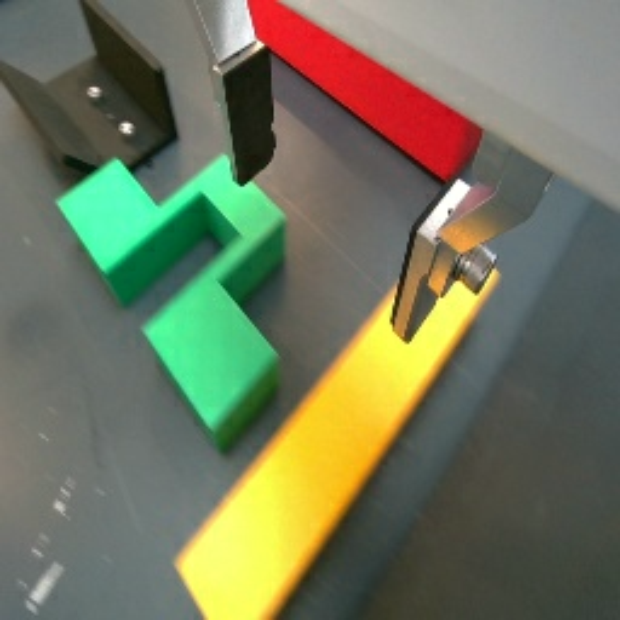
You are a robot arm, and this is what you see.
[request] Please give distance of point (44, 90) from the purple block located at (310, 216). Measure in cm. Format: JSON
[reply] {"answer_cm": null}
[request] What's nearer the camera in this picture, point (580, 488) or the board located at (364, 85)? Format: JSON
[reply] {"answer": "point (580, 488)"}
